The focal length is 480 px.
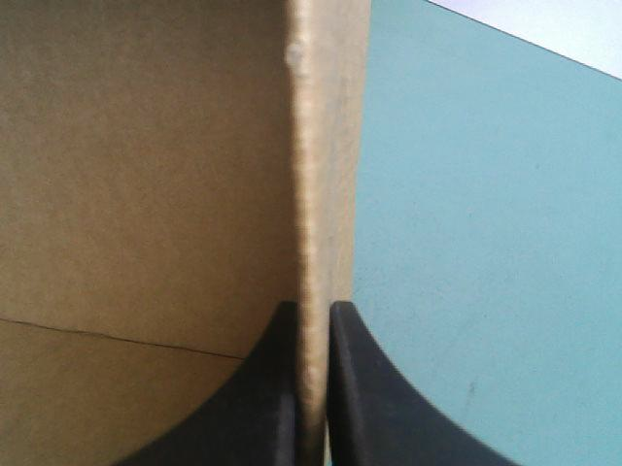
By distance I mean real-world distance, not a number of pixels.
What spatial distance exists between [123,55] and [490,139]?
1.239ft

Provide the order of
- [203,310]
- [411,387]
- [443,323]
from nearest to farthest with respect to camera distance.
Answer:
[411,387]
[203,310]
[443,323]

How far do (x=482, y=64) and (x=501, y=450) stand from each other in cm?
35.2

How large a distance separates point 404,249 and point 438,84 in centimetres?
17.5

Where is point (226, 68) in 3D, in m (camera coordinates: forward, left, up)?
(0.162, 0.028, 0.048)

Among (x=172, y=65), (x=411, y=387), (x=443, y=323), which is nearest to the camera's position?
(x=411, y=387)

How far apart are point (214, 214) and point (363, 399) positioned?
0.11m

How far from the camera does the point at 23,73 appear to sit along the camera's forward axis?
0.17 m

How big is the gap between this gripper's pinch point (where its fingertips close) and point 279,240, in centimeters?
6.3

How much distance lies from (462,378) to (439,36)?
0.33 metres

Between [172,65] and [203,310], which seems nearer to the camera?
[172,65]

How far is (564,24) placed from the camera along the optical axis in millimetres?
520

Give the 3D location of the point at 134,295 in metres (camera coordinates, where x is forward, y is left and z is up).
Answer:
(0.190, 0.069, -0.034)

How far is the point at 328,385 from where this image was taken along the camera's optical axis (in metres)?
0.10

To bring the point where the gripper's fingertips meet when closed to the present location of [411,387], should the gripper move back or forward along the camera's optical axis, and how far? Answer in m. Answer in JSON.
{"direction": "back", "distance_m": 0.040}

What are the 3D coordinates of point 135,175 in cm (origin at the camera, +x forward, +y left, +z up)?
(17.4, 6.3, 1.3)

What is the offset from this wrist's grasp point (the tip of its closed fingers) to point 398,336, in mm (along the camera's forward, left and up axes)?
(263, -70, -69)

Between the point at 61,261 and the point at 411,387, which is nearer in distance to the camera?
the point at 411,387

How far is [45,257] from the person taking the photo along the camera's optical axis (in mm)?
187

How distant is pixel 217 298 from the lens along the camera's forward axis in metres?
0.19

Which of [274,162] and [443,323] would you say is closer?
[274,162]

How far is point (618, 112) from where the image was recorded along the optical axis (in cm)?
48.8

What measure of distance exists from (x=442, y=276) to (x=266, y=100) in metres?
0.29

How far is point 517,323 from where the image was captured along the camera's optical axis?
400 mm

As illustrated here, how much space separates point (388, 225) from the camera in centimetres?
41.7

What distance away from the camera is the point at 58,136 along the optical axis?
0.17 m

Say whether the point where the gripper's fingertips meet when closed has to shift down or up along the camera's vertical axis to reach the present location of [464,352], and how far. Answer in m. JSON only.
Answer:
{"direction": "down", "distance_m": 0.082}
